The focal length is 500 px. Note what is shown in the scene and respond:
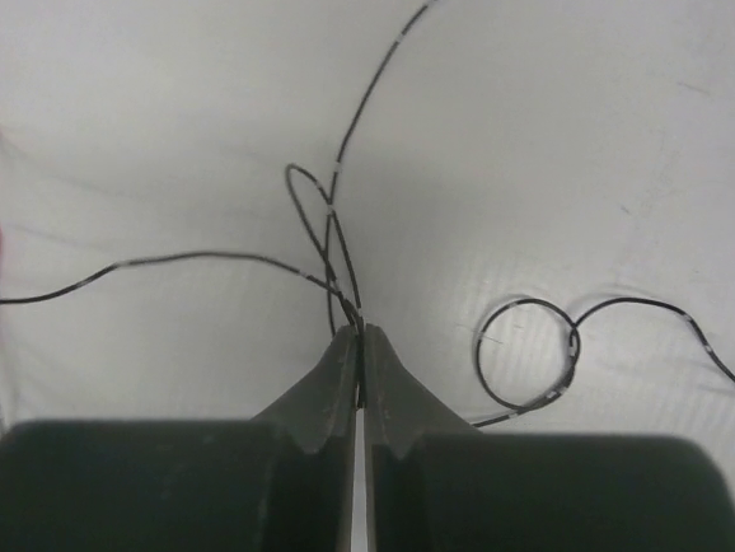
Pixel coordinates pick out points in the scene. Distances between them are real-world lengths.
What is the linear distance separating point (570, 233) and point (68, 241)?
17.9cm

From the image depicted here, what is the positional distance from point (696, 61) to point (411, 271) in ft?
0.39

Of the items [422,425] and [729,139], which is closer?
[422,425]

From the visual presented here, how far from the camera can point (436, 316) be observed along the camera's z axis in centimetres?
17.2

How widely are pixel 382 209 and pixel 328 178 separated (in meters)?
0.02

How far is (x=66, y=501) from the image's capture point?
0.101 ft

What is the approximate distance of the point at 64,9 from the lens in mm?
183

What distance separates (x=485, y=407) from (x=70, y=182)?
0.554 feet

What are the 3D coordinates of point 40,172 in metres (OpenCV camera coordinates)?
(-0.120, -0.038, 0.181)

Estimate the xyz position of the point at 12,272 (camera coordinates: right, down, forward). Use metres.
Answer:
(-0.130, -0.001, 0.180)

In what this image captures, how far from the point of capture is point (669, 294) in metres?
0.17

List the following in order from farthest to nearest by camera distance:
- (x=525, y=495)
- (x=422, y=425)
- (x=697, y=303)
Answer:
(x=697, y=303)
(x=422, y=425)
(x=525, y=495)

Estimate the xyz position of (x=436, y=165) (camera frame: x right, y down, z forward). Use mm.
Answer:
(25, -39, 175)

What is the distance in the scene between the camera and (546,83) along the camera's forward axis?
0.568 ft

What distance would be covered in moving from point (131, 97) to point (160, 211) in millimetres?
43

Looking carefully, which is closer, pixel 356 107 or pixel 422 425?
pixel 422 425

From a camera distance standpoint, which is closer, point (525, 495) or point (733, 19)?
point (525, 495)

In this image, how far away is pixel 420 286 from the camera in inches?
6.81

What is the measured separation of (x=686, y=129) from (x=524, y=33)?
6.4 cm

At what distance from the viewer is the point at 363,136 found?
0.578ft

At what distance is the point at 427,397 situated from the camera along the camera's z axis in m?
0.09

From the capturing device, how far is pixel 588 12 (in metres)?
0.17

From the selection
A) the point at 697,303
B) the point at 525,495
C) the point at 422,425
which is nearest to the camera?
the point at 525,495
